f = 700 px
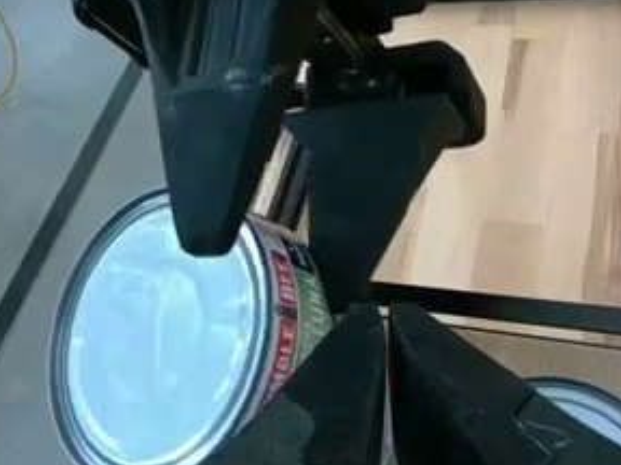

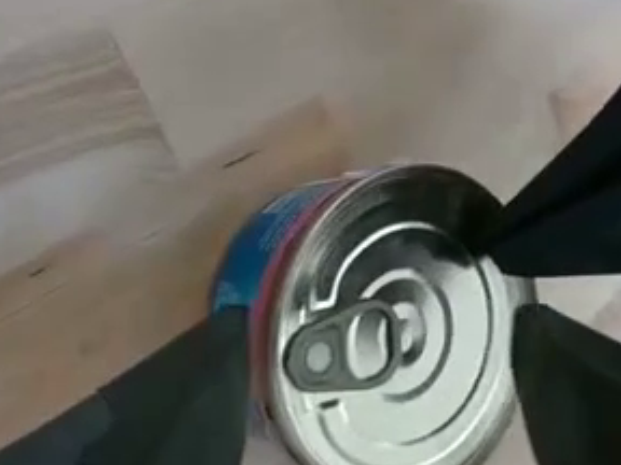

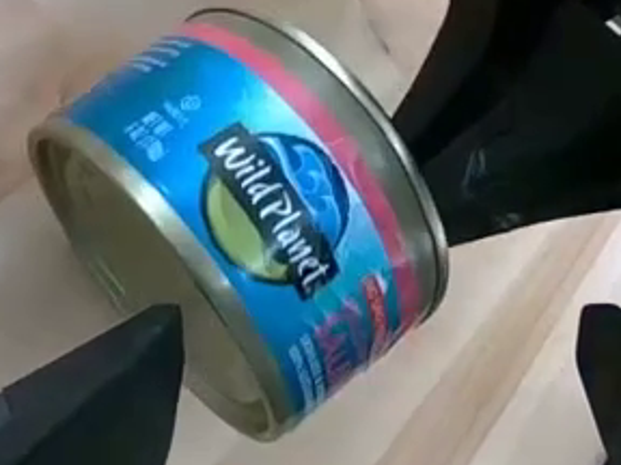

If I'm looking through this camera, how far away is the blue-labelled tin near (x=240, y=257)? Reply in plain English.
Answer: Depth: 11.2 centimetres.
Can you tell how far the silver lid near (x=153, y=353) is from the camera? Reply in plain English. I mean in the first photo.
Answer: I'd estimate 20.5 centimetres.
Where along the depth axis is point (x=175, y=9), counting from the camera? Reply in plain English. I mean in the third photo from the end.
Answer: That's 15.8 centimetres.
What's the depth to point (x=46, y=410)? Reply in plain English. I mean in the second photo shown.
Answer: It's 17.0 centimetres away.
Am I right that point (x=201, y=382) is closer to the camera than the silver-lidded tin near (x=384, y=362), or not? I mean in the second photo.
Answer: yes
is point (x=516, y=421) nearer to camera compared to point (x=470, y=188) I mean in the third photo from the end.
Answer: yes
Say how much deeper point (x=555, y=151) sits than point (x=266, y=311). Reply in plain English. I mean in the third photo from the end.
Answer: Around 33.0 centimetres, I think.
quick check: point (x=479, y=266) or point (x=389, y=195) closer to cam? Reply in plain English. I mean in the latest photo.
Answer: Going with point (x=389, y=195).
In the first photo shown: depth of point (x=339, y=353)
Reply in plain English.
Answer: Its depth is about 8.5 centimetres.
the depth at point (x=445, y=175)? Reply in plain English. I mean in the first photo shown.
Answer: About 53.7 centimetres from the camera.
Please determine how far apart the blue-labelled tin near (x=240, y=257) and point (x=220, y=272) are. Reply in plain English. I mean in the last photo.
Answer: Straight line: 0.4 centimetres.
